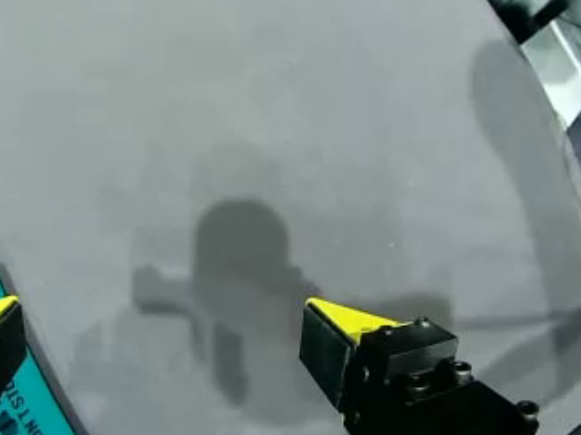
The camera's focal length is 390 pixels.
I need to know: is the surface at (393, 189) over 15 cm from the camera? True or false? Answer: true
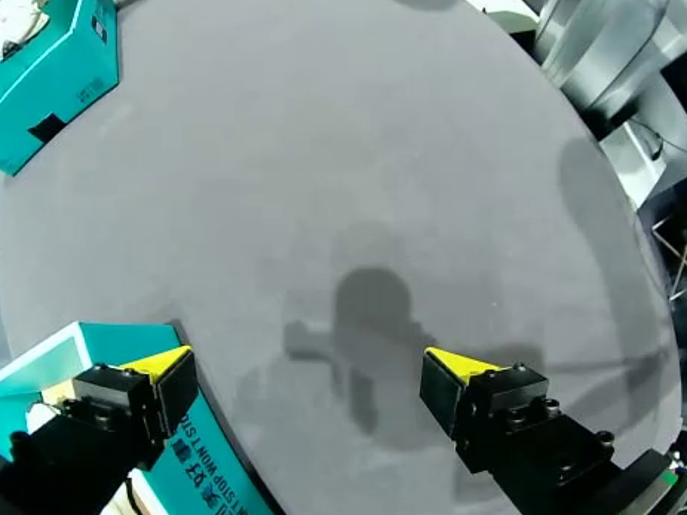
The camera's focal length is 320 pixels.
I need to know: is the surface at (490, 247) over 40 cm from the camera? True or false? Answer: false
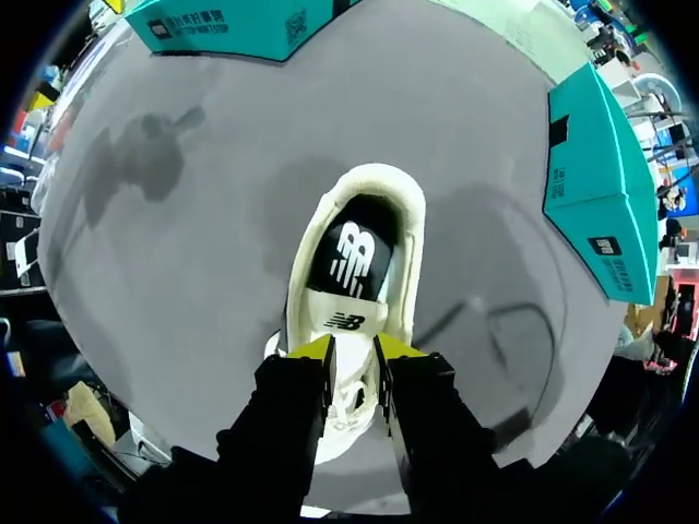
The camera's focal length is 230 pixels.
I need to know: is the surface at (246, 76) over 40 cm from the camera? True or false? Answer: false
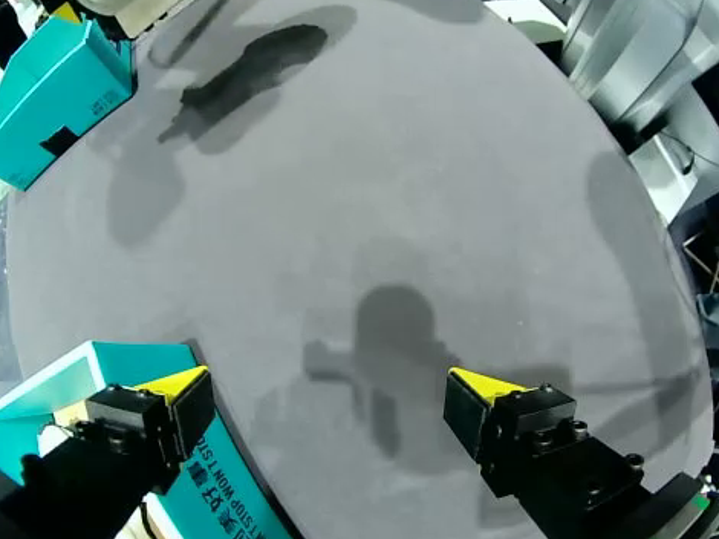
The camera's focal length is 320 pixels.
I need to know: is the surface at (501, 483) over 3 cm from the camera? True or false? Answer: true
